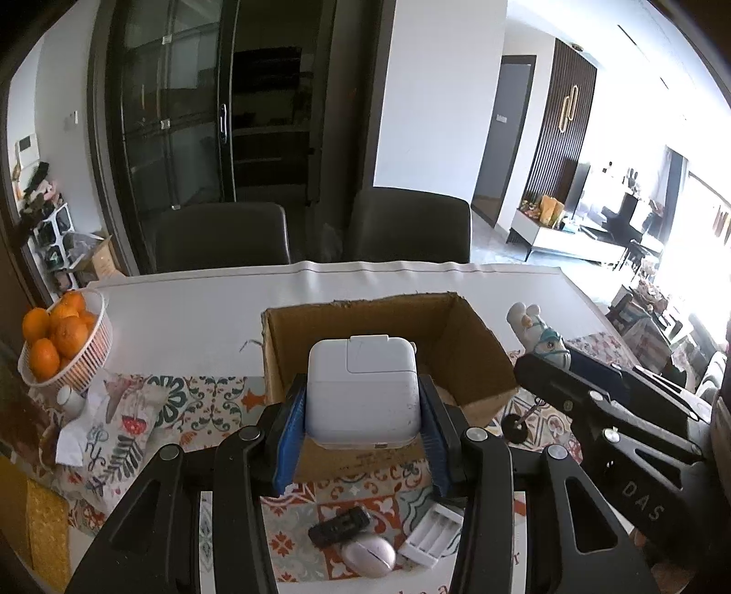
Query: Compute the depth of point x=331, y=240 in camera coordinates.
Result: Point x=331, y=240 sits about 173.2 cm away.
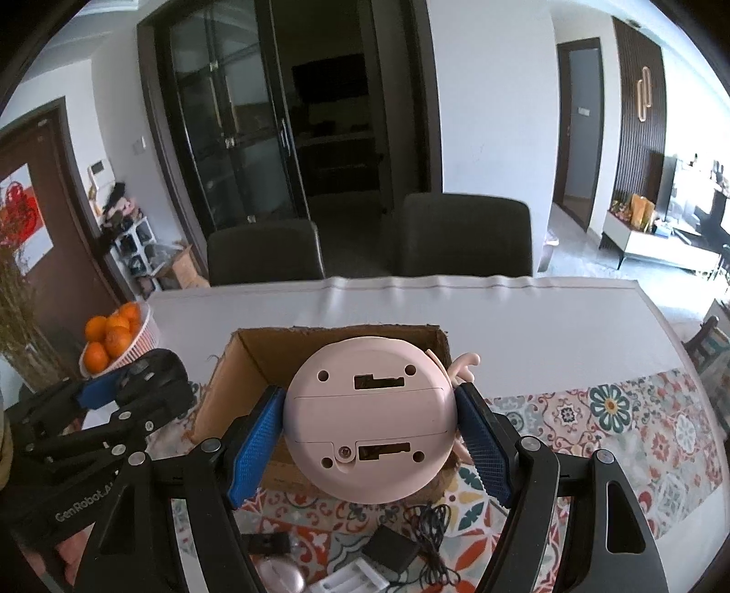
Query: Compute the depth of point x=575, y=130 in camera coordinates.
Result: Point x=575, y=130 sits about 209.4 cm away.
